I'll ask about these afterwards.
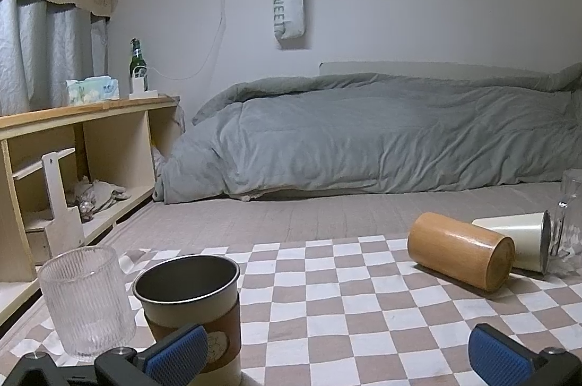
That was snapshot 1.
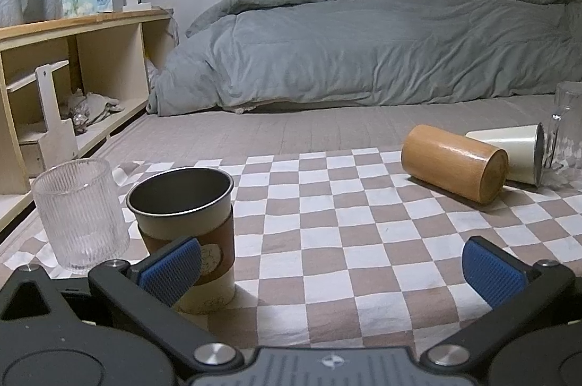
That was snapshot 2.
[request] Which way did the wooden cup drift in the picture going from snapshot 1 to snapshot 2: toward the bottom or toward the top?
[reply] Toward the top.
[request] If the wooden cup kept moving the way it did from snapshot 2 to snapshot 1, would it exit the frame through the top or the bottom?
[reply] The bottom.
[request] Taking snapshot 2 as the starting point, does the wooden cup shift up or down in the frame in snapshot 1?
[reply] Down.
